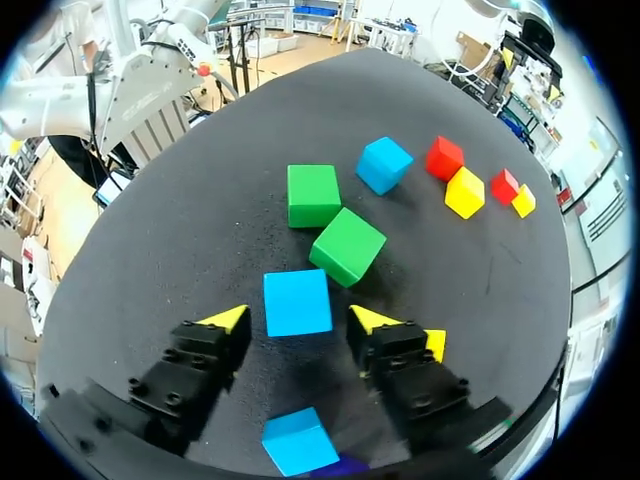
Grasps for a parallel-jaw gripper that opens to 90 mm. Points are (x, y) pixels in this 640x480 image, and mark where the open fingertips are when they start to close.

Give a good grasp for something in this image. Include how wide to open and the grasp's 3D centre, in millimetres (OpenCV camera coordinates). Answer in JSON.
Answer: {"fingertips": [[277, 188], [373, 271]], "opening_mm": 86, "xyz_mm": [11, -3, 135]}

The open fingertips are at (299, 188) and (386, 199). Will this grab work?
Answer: No

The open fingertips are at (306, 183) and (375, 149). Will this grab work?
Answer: No

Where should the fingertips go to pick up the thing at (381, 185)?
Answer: [[343, 168], [414, 178]]

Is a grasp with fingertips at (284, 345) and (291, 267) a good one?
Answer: Yes

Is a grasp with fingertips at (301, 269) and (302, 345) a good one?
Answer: Yes

